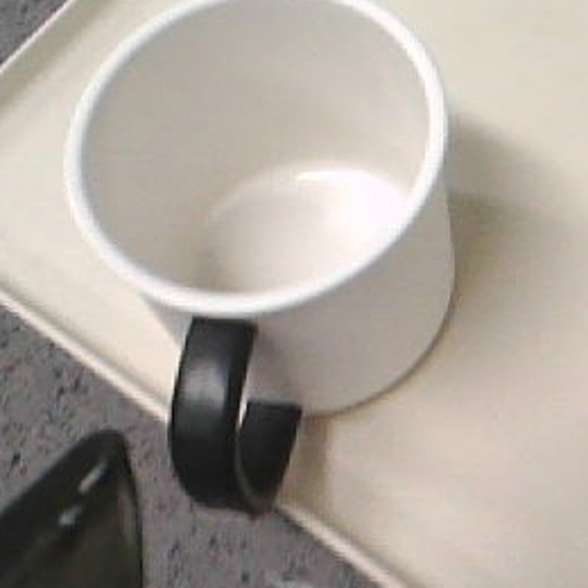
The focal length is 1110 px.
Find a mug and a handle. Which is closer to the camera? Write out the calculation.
Mug: pixel (258, 143), depth ≈ 34.3 cm
Handle: pixel (229, 439), depth ≈ 25.4 cm
Depths: 25.4 < 34.3
Closer: handle
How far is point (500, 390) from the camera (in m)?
0.322
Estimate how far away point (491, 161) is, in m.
0.361
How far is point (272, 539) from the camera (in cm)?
30.9
